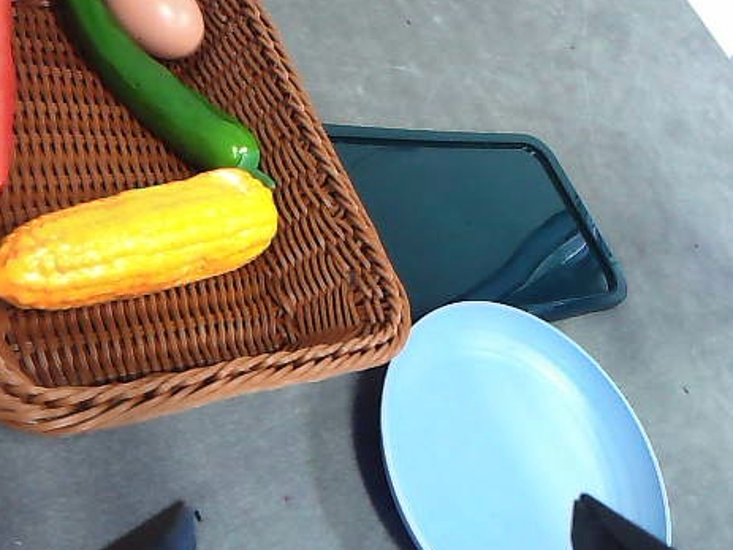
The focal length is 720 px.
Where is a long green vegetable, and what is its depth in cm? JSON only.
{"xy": [152, 92], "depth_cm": 37.4}
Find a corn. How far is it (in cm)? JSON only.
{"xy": [129, 241], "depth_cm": 29.6}
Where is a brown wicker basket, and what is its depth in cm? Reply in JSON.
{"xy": [192, 389], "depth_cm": 27.0}
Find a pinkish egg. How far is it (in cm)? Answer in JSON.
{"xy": [152, 8], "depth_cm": 39.1}
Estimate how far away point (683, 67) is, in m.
0.90
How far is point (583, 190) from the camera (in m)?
0.63
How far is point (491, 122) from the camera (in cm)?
60.5
